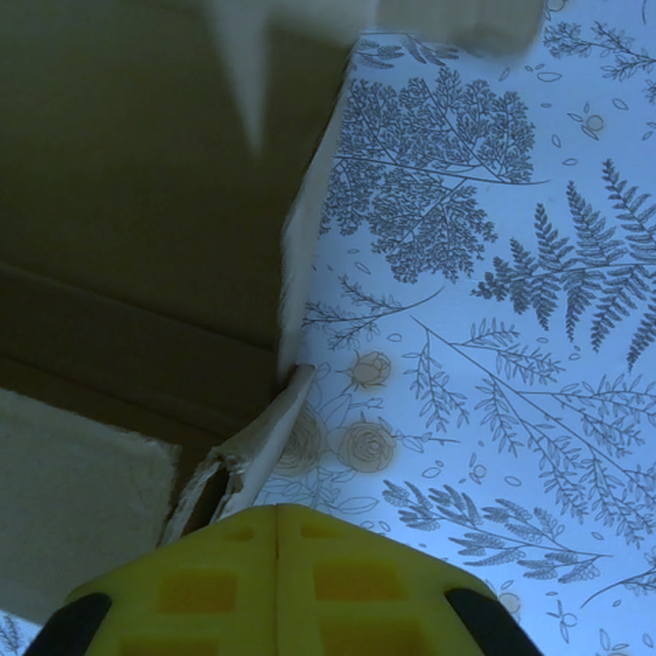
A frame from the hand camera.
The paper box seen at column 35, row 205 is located 21.8cm from the end effector's fingertips.
